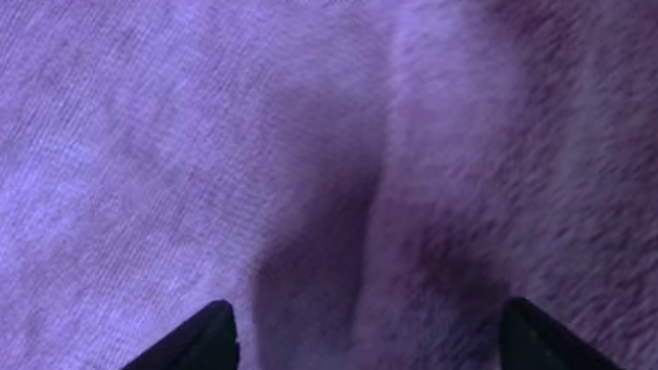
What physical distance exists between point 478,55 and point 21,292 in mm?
125

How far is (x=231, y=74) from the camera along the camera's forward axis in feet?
0.38

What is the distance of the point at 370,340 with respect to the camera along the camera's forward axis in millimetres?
110

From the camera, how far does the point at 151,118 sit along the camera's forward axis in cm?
11.7

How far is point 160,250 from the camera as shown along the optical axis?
0.12 m

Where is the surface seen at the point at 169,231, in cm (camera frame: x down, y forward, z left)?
(1.1, 11.7, 3.9)

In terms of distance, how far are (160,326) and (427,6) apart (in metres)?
0.10

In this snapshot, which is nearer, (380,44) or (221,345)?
(221,345)

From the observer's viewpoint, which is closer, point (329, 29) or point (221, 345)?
point (221, 345)

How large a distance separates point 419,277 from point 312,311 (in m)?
0.03

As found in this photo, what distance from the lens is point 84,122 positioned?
0.12 metres

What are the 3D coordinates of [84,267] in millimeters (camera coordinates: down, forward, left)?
(20, 119, 60)

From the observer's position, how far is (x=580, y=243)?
0.10 metres

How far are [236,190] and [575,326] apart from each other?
88 millimetres

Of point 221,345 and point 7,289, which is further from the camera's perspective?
point 7,289

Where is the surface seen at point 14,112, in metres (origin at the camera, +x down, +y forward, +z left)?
(-0.018, 0.119, 0.078)

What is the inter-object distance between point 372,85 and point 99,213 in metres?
0.07

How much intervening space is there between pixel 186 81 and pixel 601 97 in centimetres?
10.1

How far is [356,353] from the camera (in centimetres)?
11.1

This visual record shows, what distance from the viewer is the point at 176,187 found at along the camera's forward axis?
11.7 centimetres

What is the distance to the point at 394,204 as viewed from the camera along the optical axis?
4.29 inches
